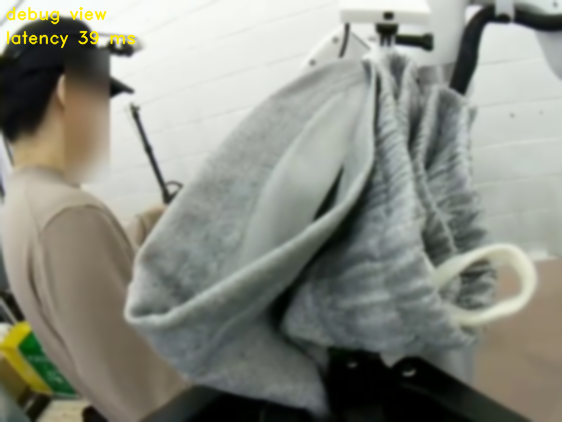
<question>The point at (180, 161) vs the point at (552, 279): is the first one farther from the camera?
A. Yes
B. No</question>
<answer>A.</answer>
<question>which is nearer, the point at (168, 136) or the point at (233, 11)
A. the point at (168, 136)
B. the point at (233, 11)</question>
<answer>B.</answer>
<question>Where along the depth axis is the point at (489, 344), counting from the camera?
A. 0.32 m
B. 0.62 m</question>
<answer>B.</answer>
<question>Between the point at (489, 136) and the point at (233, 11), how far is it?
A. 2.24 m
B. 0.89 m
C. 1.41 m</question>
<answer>C.</answer>
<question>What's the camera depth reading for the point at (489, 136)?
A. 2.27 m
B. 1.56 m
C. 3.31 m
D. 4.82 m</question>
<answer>B.</answer>
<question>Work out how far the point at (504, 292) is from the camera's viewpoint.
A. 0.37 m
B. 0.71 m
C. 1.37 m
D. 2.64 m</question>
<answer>B.</answer>
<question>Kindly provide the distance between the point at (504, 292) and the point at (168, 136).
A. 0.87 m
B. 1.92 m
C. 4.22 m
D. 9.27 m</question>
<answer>B.</answer>
